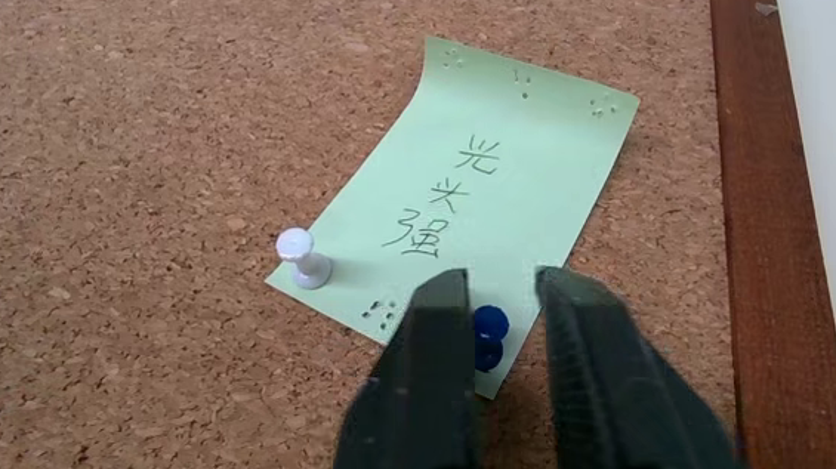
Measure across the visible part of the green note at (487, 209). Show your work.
Actual size ≈ 5.1 cm
Opposite edges: (373, 151), (570, 252)
Size in pixels = √((570 - 373)² + (252 - 151)²) = 221 px
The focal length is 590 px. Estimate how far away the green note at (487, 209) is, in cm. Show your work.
Distance = focal length × actual size / size in pixels = 590 × 5.1 / 221 = 13.6 cm
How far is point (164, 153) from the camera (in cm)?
13.6
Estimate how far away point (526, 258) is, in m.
0.12
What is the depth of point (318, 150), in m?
0.14
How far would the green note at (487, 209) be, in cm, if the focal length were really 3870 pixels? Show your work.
Distance = focal length × actual size / size in pixels = 3870 × 5.1 / 221 = 89.3 cm
